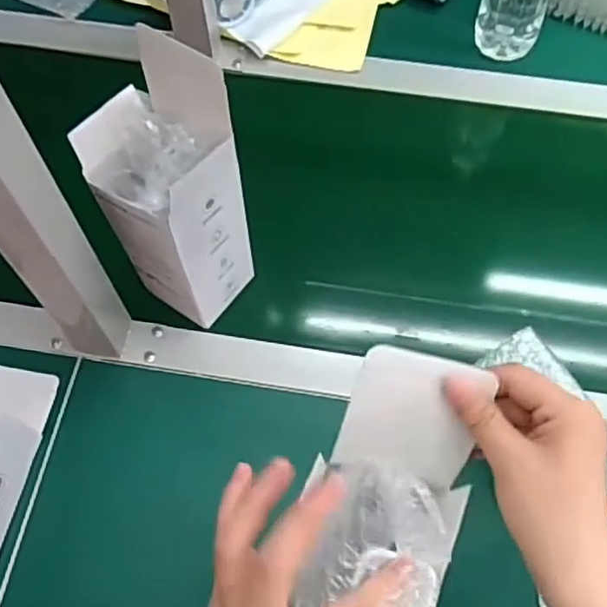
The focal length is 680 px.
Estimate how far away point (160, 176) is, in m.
0.472
